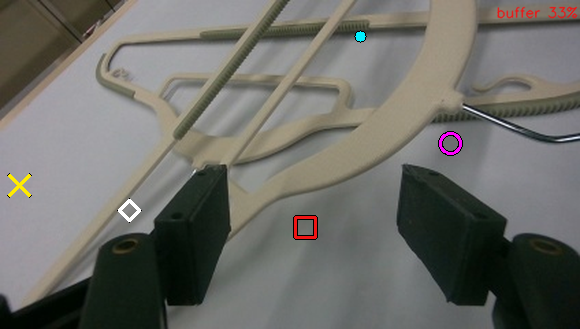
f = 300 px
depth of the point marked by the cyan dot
20.3 cm.
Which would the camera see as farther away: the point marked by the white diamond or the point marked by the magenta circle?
It would be the point marked by the white diamond.
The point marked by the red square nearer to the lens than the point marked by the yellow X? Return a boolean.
True
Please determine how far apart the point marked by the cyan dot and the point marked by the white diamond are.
That's roughly 19.1 cm.
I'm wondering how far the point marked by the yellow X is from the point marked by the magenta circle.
roughly 32.0 cm
